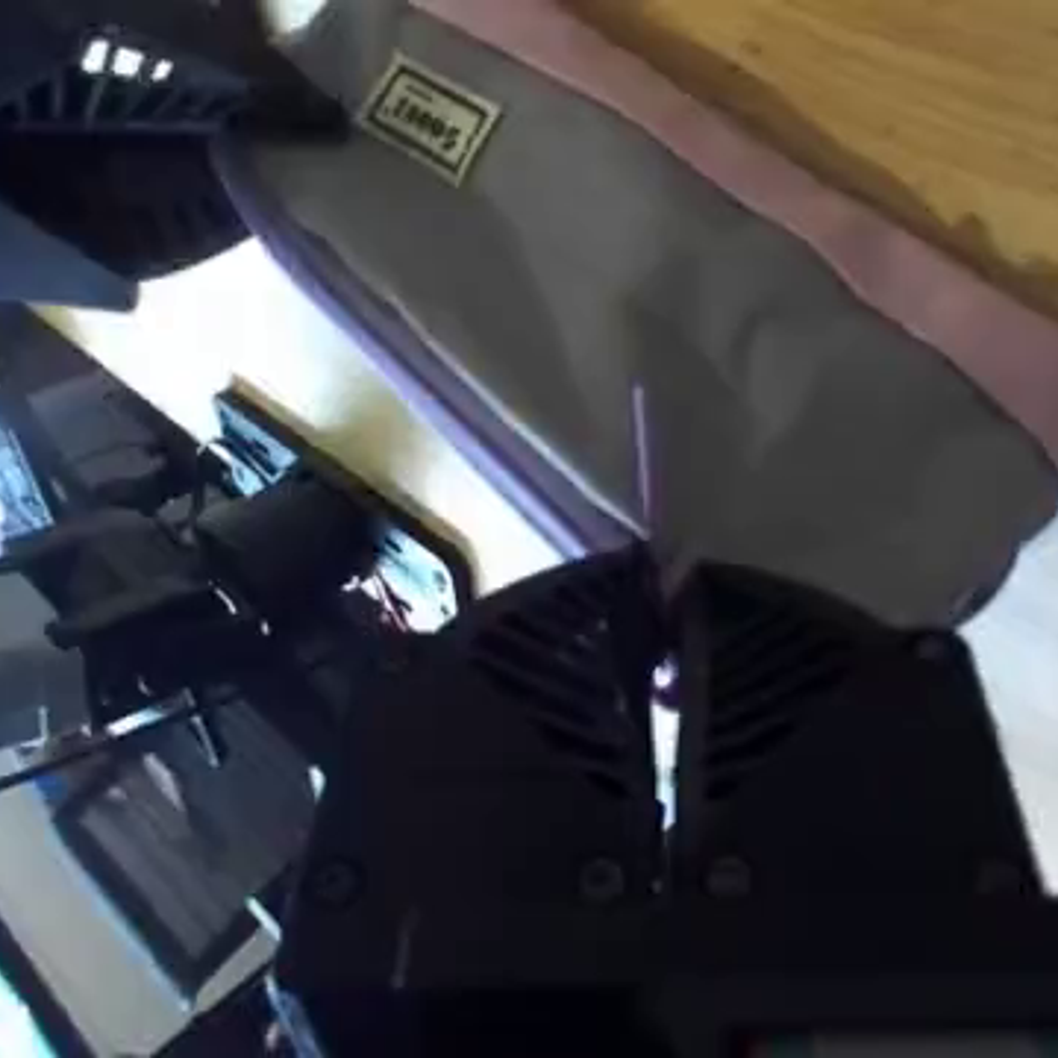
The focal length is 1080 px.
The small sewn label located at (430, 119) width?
0.8 in.
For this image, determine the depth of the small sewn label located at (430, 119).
10.2 in.
